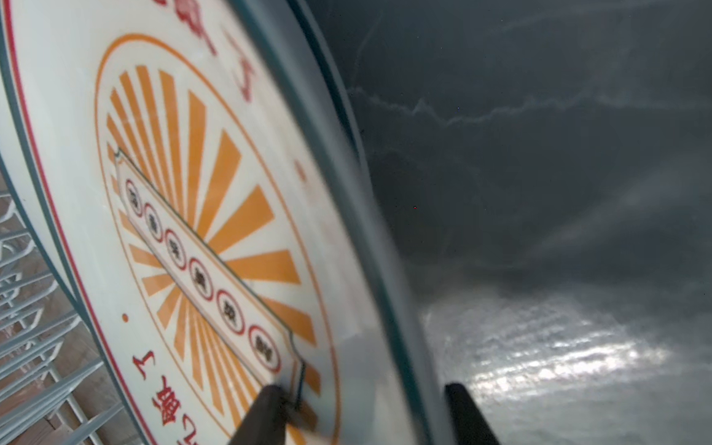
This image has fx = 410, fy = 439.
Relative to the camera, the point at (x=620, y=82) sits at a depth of 7.1 cm.
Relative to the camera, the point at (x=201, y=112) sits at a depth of 8.4 cm.
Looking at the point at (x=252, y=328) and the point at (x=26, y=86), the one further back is the point at (x=26, y=86).
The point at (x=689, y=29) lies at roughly 6.3 cm from the camera.
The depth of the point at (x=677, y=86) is 6.7 cm.
